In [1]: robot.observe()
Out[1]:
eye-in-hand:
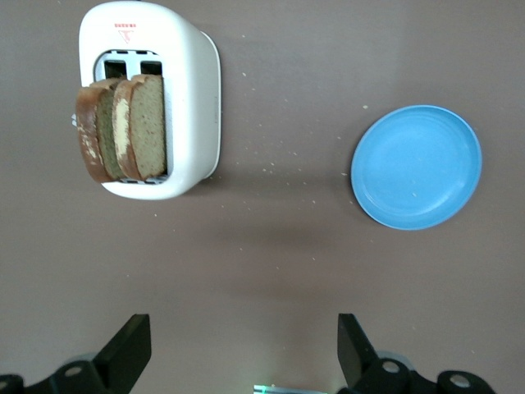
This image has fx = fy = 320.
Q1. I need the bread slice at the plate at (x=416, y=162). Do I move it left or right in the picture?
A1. right

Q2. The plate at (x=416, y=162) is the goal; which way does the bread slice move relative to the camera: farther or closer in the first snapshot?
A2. farther

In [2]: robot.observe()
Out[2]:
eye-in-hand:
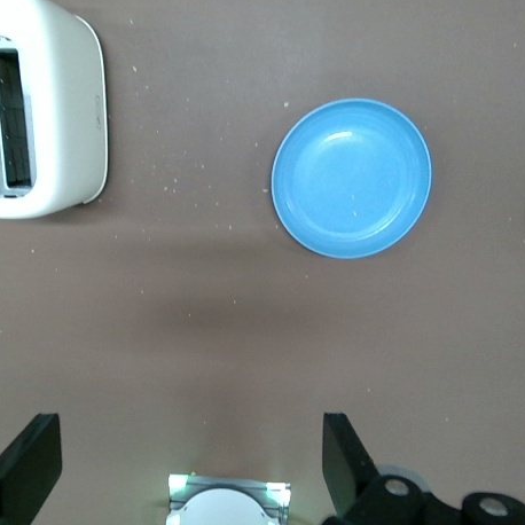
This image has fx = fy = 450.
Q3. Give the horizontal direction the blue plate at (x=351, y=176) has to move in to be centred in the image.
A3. left

